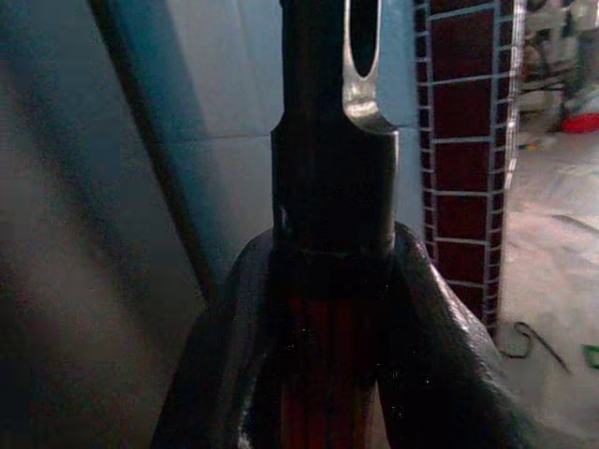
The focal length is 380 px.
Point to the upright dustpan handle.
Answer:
[324,374]

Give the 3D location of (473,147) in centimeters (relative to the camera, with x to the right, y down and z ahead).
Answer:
(14.6, -6.5, 32.8)

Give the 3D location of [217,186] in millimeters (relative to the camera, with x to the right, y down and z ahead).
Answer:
(-123, -53, 553)

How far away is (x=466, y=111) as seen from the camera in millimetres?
318

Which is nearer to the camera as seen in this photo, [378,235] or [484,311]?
[378,235]

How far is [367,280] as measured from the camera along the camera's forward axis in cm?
6.8

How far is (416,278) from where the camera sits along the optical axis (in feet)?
0.223

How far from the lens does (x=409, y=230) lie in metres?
0.080

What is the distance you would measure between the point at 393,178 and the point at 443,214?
1.082 ft

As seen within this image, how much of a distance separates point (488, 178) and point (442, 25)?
0.430ft

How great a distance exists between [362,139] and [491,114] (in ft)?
0.968

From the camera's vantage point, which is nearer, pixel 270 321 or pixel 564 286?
pixel 270 321

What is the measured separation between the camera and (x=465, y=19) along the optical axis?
0.945 ft

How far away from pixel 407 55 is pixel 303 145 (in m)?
0.304

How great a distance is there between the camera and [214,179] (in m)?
0.549

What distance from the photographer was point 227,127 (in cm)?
48.7

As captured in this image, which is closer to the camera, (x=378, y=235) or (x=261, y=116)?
(x=378, y=235)

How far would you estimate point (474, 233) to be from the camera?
0.362 m
